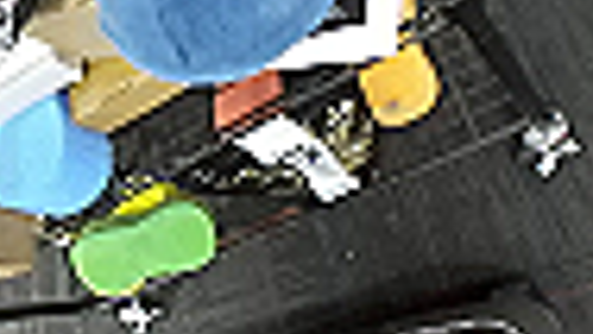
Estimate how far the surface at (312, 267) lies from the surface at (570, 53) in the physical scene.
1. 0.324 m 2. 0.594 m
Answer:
2
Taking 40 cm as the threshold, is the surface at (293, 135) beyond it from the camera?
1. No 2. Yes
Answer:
2
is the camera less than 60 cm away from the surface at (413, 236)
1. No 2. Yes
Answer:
1
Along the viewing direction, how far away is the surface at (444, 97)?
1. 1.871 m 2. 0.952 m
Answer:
2
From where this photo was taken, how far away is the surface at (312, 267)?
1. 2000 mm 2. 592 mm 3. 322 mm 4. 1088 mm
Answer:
4
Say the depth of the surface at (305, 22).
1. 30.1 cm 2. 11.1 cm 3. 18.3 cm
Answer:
1
